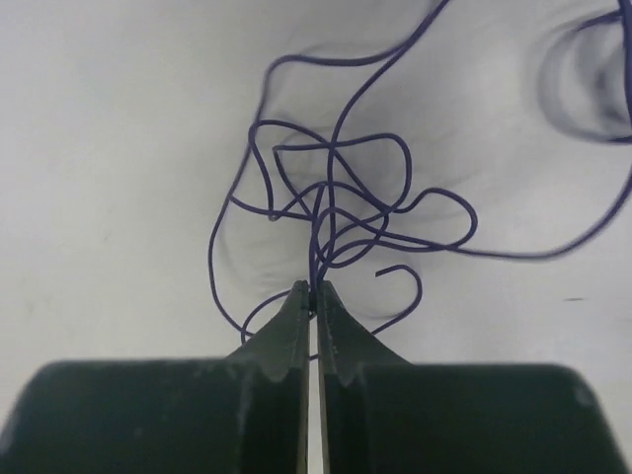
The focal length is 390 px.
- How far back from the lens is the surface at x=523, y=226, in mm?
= 146
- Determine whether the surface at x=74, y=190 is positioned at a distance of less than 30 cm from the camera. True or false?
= True
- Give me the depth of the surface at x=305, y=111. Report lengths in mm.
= 148
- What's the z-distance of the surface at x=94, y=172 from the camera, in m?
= 0.182
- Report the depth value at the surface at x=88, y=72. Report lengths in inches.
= 6.4
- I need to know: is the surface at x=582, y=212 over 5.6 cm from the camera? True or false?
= True
